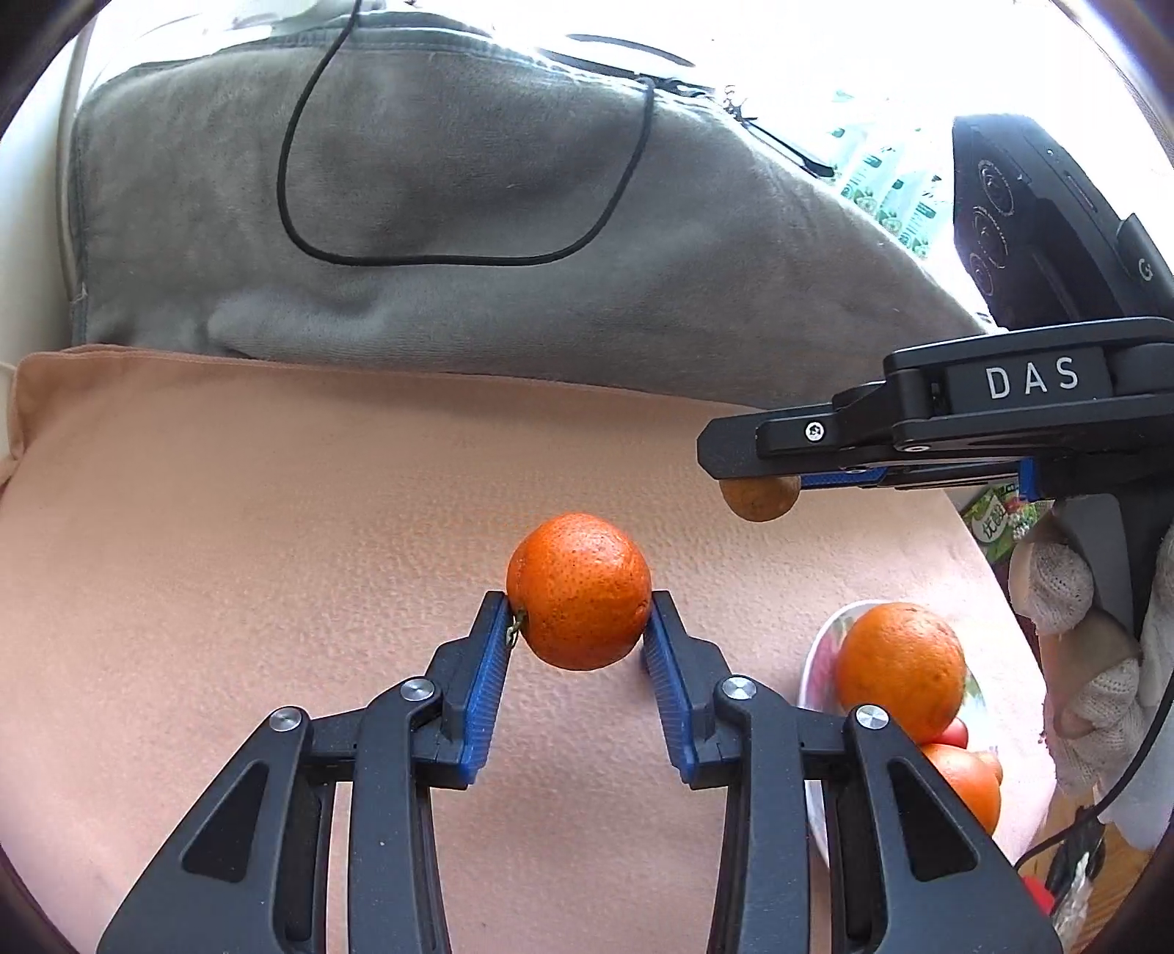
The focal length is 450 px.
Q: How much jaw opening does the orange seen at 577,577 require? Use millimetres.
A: 34 millimetres
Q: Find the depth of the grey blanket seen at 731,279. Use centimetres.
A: 22.0 centimetres
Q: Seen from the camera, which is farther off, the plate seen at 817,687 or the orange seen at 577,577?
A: The plate
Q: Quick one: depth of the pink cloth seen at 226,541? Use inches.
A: 5.8 inches
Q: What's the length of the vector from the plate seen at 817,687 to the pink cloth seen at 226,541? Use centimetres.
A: 26.3 centimetres
